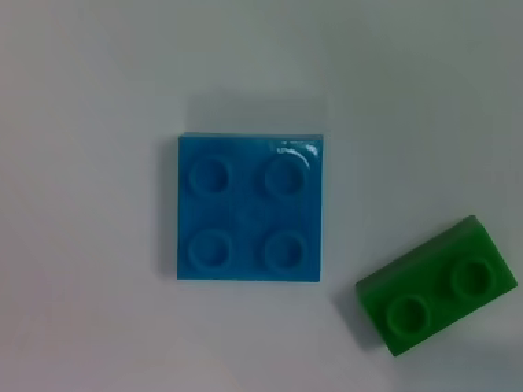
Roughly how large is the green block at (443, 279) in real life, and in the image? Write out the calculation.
Physical size ~ 3.1 cm
Edges: (372, 322), (496, 249)
Size in the image = sqrt((496 - 372)**2 + (322 - 249)**2) = 144 px
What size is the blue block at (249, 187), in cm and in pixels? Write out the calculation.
Physical size ~ 3.2 cm
Edges: (248, 279), (250, 134)
Size in the image = sqrt((250 - 248)**2 + (279 - 134)**2) = 145 px
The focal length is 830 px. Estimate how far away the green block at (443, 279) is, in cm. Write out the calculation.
Depth = focal length * physical size / size in the image = 830 * 3.1 / 144 = 17.9 cm
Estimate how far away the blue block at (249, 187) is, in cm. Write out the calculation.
Depth = focal length * physical size / size in the image = 830 * 3.2 / 145 = 18.3 cm
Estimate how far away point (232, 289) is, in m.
0.188
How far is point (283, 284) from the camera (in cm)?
18.8
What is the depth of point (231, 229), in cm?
18.0
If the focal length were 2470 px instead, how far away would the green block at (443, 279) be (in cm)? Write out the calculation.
Depth = focal length * physical size / size in the image = 2470 * 3.1 / 144 = 53.2 cm
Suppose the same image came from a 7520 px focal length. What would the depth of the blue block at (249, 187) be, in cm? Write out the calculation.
Depth = focal length * physical size / size in the image = 7520 * 3.2 / 145 = 166.0 cm
